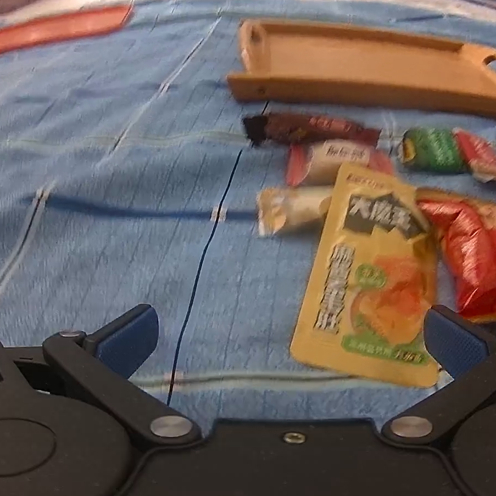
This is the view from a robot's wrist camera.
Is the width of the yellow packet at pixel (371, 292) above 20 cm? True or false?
False.
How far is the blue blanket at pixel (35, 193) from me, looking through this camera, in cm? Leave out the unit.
21
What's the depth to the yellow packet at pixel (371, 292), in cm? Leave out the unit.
19
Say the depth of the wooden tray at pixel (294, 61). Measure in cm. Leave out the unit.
45
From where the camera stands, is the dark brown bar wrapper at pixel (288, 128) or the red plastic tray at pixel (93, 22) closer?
dark brown bar wrapper
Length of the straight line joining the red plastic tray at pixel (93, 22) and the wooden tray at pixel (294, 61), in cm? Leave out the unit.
46
